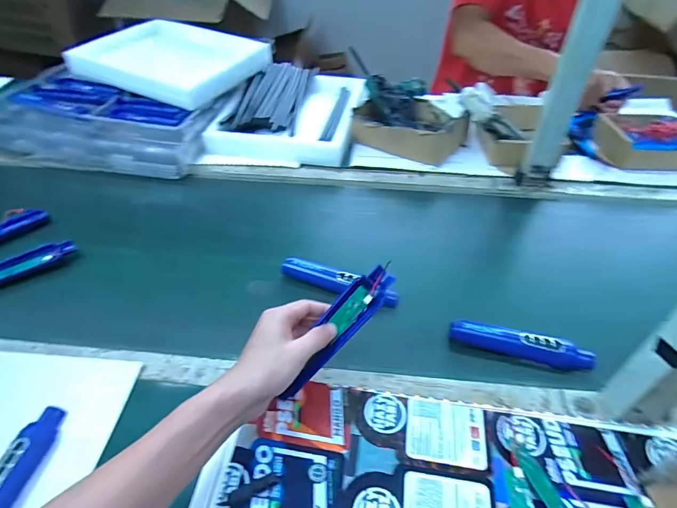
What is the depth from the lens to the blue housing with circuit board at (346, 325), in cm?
43.5
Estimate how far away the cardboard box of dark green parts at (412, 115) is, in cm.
89.2
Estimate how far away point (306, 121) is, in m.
0.908
